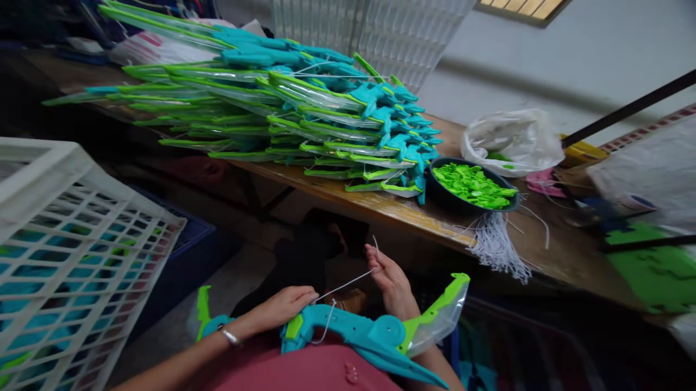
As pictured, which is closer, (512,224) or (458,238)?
(458,238)

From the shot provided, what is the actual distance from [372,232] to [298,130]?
1.02 meters

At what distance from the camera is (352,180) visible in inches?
21.11

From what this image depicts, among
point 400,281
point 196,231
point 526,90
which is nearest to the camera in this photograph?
point 400,281

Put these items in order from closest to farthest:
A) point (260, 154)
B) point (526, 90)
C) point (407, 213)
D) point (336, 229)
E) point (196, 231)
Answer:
point (260, 154) → point (407, 213) → point (196, 231) → point (336, 229) → point (526, 90)

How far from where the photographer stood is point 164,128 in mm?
549

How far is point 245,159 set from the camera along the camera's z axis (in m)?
0.46

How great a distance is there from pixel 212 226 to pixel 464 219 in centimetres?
88.9

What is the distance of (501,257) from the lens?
442 millimetres

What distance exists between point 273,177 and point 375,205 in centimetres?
32.4

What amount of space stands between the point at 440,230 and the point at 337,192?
0.32m

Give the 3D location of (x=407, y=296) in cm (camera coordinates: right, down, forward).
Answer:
(13.9, 27.5, 35.4)

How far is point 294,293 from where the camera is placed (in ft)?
1.08

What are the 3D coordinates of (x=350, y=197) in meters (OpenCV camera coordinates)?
(0.027, 0.007, 0.491)

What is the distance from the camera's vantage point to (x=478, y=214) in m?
0.57

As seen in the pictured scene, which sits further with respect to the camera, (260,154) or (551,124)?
(551,124)

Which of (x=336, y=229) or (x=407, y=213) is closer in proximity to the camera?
(x=407, y=213)

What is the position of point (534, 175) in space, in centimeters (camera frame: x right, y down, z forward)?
(93.0, -12.7, 82.4)

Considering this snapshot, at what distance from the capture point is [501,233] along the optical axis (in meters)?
0.51

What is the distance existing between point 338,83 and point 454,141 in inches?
29.25

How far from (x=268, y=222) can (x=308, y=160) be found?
0.75 m

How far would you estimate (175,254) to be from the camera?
584mm

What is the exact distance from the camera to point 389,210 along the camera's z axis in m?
0.49
